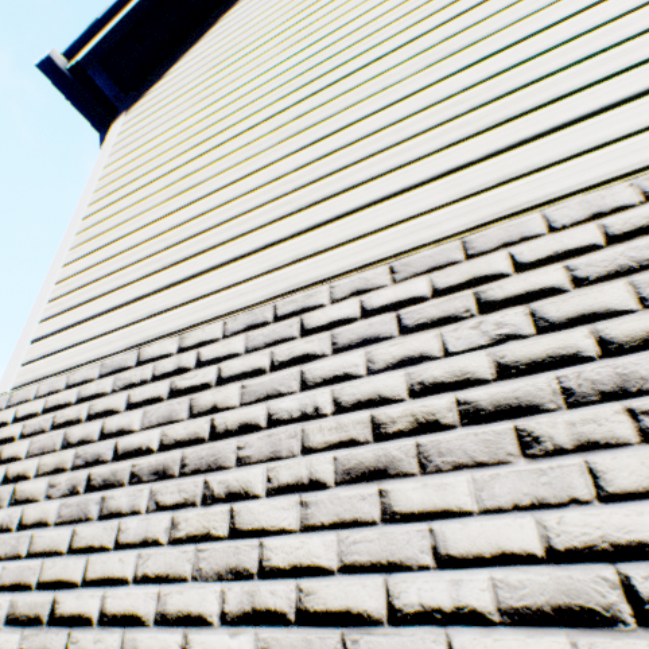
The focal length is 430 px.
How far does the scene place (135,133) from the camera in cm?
383

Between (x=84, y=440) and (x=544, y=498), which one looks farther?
(x=84, y=440)

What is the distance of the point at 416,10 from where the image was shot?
8.77ft

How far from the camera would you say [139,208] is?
9.72ft

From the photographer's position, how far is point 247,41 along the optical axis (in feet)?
12.3

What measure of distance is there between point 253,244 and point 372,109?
0.93 m

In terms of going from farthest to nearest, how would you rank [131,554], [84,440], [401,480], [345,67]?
[345,67] → [84,440] → [131,554] → [401,480]

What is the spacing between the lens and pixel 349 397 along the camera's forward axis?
1418 mm

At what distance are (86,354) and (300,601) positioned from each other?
1.78 metres

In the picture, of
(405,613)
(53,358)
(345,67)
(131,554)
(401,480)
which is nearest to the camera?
(405,613)

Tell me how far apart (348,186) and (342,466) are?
1.30 meters

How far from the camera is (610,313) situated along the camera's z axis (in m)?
1.23

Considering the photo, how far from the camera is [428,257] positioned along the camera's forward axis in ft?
5.27

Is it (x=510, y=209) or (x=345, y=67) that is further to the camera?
(x=345, y=67)

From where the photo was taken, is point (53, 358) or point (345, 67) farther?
point (345, 67)

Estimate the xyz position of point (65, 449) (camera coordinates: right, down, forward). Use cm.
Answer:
(-122, 59, 191)

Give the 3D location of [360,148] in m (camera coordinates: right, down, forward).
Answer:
(0.16, -0.84, 2.17)

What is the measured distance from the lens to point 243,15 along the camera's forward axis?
4.18 meters

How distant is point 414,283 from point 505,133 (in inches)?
29.0

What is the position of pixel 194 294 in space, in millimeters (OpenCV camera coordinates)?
(-653, -145, 2121)

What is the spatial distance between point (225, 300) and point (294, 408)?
0.73 meters

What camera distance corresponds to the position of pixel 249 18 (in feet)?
13.3

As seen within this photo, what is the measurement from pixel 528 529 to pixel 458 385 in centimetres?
41
